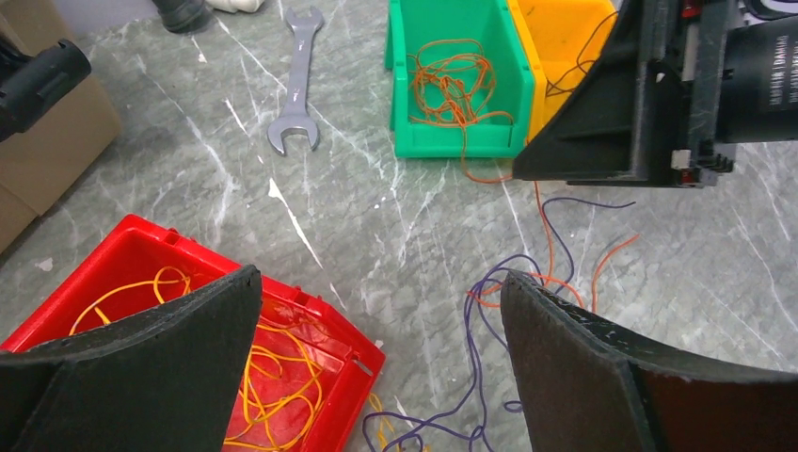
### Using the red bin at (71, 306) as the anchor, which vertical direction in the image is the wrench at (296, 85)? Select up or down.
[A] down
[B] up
B

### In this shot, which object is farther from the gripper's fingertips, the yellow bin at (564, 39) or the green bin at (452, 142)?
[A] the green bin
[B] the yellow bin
B

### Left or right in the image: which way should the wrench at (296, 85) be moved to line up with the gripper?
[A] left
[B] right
B

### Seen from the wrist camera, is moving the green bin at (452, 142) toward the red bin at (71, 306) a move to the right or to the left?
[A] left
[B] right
A

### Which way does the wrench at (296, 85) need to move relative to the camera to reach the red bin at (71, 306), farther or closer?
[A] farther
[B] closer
B

